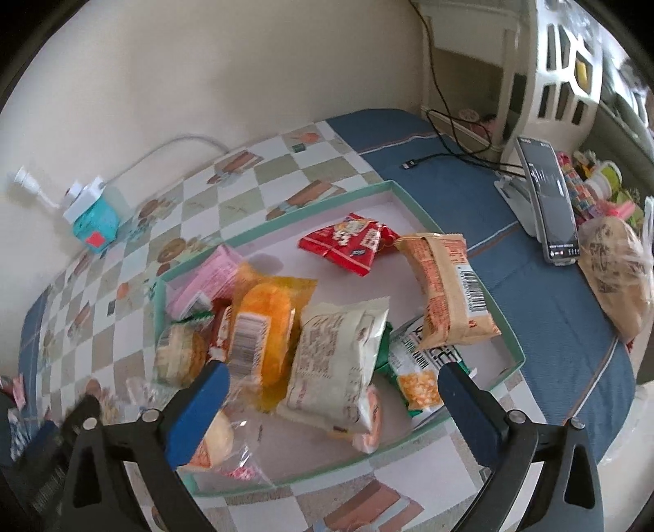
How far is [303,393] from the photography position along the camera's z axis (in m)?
0.144

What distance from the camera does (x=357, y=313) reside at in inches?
6.20

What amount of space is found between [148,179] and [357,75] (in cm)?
47.0

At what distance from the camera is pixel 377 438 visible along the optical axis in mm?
158

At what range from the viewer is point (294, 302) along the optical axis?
17.7 centimetres

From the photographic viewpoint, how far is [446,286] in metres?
0.156

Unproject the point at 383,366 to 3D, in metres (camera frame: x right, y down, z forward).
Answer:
(0.034, 0.051, 0.158)

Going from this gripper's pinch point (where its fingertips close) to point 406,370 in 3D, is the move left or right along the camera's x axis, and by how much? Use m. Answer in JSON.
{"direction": "right", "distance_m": 0.052}

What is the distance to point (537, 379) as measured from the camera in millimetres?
164

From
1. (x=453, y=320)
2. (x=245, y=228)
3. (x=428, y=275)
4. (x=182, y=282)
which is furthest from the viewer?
(x=245, y=228)

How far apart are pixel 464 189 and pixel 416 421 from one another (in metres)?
0.292

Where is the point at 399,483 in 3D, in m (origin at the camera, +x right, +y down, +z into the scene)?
(0.053, 0.151, 0.146)

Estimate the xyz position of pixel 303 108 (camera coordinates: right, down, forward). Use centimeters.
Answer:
(-5.6, -35.6, 40.3)

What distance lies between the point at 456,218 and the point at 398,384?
8.20 inches

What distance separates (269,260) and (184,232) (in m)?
0.164

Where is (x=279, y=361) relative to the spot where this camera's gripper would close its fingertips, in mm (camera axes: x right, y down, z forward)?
(-35, 11, 28)

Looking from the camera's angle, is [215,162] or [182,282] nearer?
[182,282]

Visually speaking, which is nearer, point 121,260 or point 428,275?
point 428,275

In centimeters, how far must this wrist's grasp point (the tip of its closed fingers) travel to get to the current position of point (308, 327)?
3.9

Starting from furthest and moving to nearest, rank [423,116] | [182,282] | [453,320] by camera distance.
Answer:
[423,116]
[182,282]
[453,320]

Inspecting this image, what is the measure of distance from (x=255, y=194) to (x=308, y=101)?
0.253m

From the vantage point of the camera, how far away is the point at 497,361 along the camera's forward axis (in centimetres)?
17.8

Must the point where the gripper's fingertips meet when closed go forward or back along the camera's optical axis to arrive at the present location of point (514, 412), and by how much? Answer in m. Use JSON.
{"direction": "back", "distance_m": 0.070}

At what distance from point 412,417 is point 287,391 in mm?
87

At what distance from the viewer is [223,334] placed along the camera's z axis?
0.644ft

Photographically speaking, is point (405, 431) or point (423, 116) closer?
point (405, 431)

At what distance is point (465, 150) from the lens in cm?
33.6
